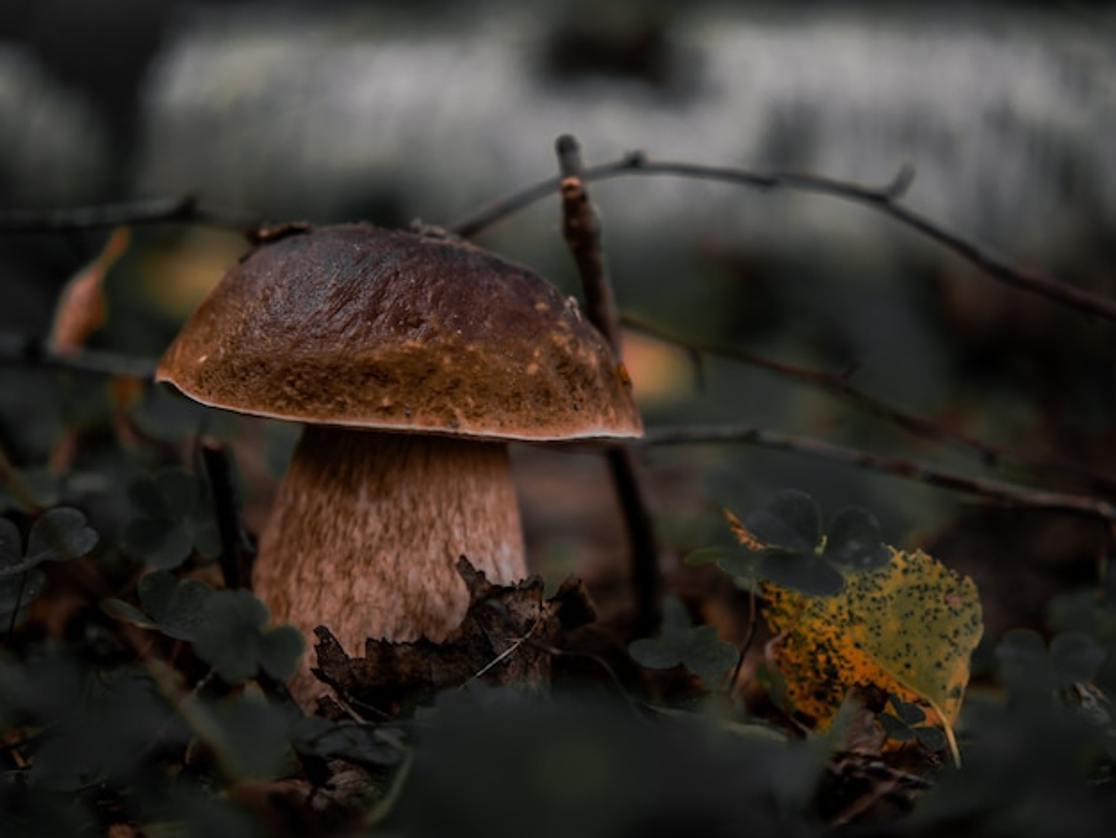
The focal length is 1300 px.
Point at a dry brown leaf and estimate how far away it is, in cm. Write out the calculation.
Location: (464, 648)
Endpoints: (321, 680), (592, 608)
Span in the image = √((592 − 321)² + (680 − 608)²) = 280 px
True span ≈ 4.9 cm
Depth = focal length × true span ÷ span in the image = 1300 × 4.9 ÷ 280 = 22.8 cm
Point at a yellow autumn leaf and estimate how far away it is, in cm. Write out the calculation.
Location: (878, 637)
Endpoints: (771, 649), (983, 626)
Span in the image = √((983 − 771)² + (649 − 626)²) = 213 px
True span ≈ 3.7 cm
Depth = focal length × true span ÷ span in the image = 1300 × 3.7 ÷ 213 = 22.6 cm
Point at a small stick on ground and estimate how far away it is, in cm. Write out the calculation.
Location: (610, 327)
Endpoints: (567, 134), (653, 626)
Span in the image = √((653 − 567)² + (626 − 134)²) = 499 px
True span ≈ 10.5 cm
Depth = focal length × true span ÷ span in the image = 1300 × 10.5 ÷ 499 = 27.4 cm
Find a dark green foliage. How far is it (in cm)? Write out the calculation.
Location: (801, 546)
Endpoints: (687, 557), (883, 542)
Span in the image = √((883 − 687)² + (557 − 542)²) = 197 px
True span ≈ 3.4 cm
Depth = focal length × true span ÷ span in the image = 1300 × 3.4 ÷ 197 = 22.4 cm
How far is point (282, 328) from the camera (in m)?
0.228
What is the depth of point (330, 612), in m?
0.250
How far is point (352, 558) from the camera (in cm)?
25.4
